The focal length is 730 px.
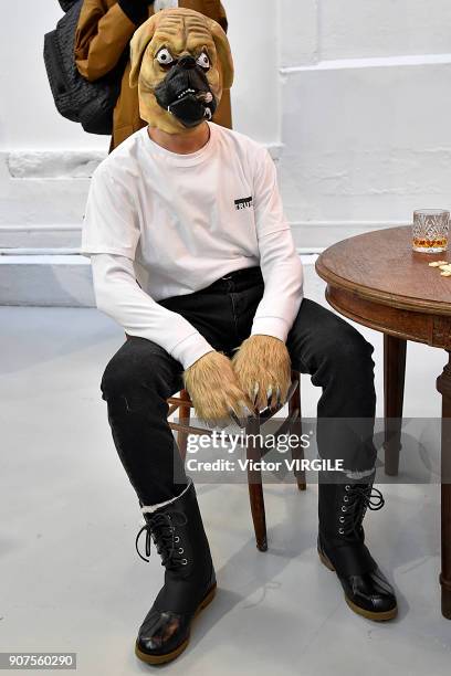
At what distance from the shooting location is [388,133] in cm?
352

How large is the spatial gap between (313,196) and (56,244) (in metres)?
1.54

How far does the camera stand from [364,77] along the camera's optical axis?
3.45 metres

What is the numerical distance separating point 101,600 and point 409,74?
2768 mm

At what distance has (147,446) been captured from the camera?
1471 mm

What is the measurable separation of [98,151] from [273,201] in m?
2.53

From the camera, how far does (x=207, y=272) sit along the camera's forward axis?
172 cm

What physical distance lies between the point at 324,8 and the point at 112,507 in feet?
8.41

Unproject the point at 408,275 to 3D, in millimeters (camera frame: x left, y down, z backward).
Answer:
(-379, -129, -1509)

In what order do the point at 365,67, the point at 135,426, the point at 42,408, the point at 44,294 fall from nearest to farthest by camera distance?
the point at 135,426, the point at 42,408, the point at 365,67, the point at 44,294

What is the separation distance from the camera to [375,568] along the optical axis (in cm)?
162

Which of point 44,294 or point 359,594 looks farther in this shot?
point 44,294

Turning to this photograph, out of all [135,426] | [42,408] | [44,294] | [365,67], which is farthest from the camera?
[44,294]

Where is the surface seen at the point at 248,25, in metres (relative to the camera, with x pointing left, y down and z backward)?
(-0.11, -1.57, -3.66)

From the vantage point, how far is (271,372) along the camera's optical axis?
1520 mm

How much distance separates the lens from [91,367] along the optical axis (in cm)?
318

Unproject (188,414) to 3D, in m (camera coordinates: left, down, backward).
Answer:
(0.11, 0.22, -2.11)

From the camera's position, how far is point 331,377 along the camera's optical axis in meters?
1.52

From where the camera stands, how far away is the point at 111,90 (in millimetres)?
2447

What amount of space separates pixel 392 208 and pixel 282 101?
76 centimetres

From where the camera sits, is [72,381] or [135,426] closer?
[135,426]

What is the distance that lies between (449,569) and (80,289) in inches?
116

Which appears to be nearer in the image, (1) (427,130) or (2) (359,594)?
(2) (359,594)
